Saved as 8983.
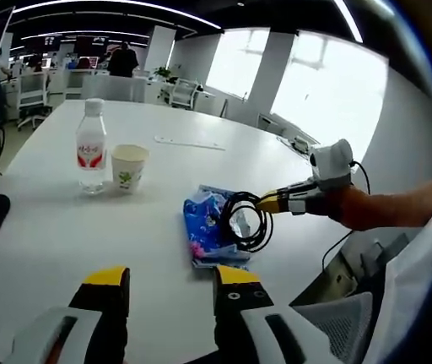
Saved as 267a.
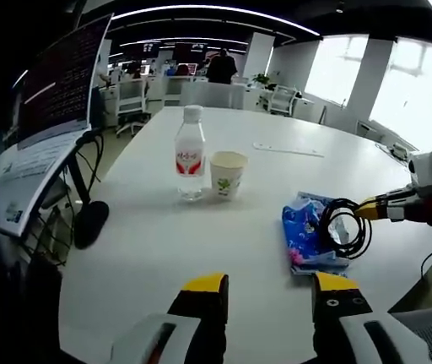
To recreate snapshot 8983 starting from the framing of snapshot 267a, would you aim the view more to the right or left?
Right.
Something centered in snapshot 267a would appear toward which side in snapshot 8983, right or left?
Left.
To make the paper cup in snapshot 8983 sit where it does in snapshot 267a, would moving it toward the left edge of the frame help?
No.
